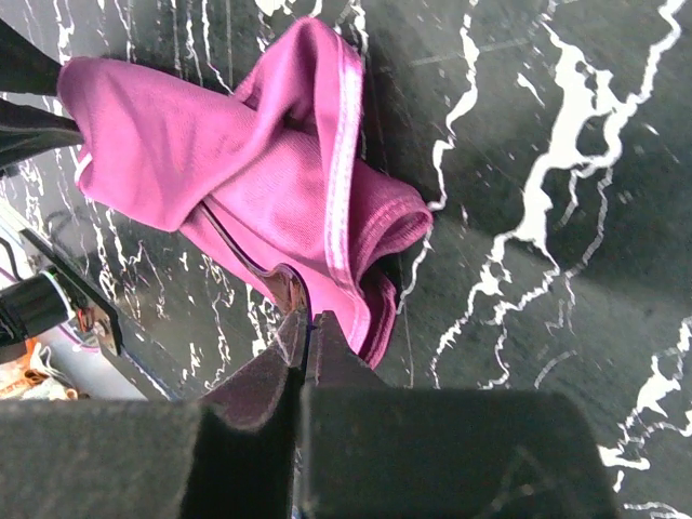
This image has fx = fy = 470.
Measure how far the point at column 29, row 134 and the point at column 610, row 165 are from each other. (in cm) Round it. Answer in JSON. -> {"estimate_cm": 30}
What distance is there between the point at column 204, row 136 and the point at column 451, row 37, in cm? Round it. Answer in JSON. -> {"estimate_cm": 13}
Determine whether the point at column 451, row 37 is positioned farther from the camera than the point at column 204, row 136. Answer in JSON. -> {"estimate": false}
Estimate depth: the point at column 643, row 114. (in cm) Round it. Answer in JSON. -> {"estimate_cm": 13}
